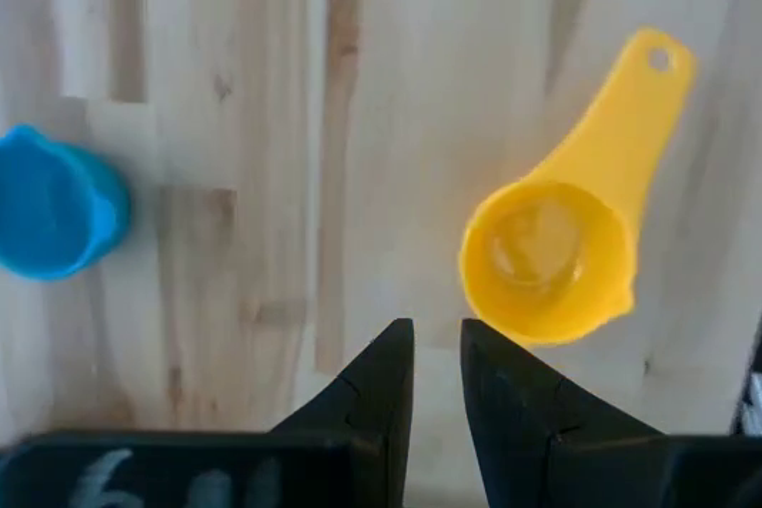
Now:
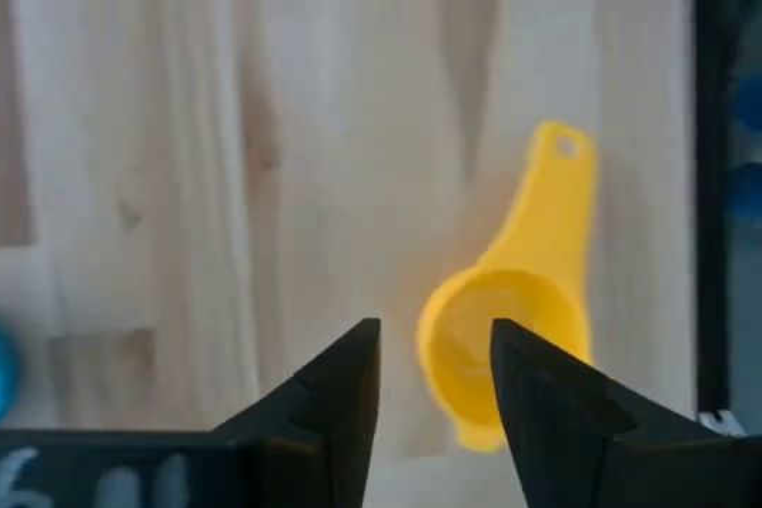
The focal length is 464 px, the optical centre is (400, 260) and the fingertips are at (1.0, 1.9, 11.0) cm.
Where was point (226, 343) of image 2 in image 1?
[293, 216]
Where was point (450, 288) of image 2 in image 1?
[499, 195]
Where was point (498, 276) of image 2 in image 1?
[550, 188]
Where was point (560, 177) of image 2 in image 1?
[644, 92]
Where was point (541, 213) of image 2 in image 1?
[611, 128]
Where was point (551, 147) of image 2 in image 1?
[640, 58]
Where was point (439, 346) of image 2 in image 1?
[479, 257]
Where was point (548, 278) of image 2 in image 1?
[603, 199]
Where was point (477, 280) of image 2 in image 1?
[526, 191]
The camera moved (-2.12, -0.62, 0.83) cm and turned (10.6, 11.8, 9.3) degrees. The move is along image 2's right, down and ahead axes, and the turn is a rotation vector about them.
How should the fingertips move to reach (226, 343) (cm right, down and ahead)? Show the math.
Match in image 1: (293, 216)
Lens distortion: small
With the camera's turn undone = (293, 216) rotated by (-10.6, -11.8, -9.3) degrees = (186, 329)
Shift in x = 186 - 226 = -40 px
Pixels from centre = 186 - 400 = -214 px
Depth = (focal length * move right - pixels from centre * move ahead) / shift = (464 * (-2.12) - (-214) * 0.83) / (-40) = (-983.68 - (-177.62)) / (-40) = -806.06 / (-40) = 20.2 cm
Right of the camera = (x - centre x) * depth / focal length = (226 - 400) * 20.2 / 464 = -7.6 cm
Down from the camera = (y - centre y) * depth / focal length = (343 - 260) * 20.2 / 464 = 3.6 cm
Offset = (right, down, depth) - fingertips = (-7.6, 3.6, 20.2) - (1.0, 1.9, 11.0) = (-8.6, 1.7, 9.2) cm
If I closed now, would that point be between the fingertips? no
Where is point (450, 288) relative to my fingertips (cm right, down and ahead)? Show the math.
Match in image 1: (499, 195)
Lens distortion: small
With the camera's turn undone = (499, 195) rotated by (-10.6, -11.8, -9.3) degrees = (397, 275)
Shift in x = 397 - 450 = -53 px
Pixels from centre = 397 - 400 = -3 px
Depth = (focal length * move right - pixels from centre * move ahead) / shift = (464 * (-2.12) - (-3) * 0.83) / (-53) = (-983.68 - (-2.49)) / (-53) = -981.19 / (-53) = 18.5 cm
Right of the camera = (x - centre x) * depth / focal length = (450 - 400) * 18.5 / 464 = 2.0 cm
Down from the camera = (y - centre y) * depth / focal length = (288 - 260) * 18.5 / 464 = 1.1 cm
Offset = (right, down, depth) - fingertips = (2.0, 1.1, 18.5) - (1.0, 1.9, 11.0) = (1.0, -0.8, 7.5) cm
If I closed now, would that point be between the fingertips? no
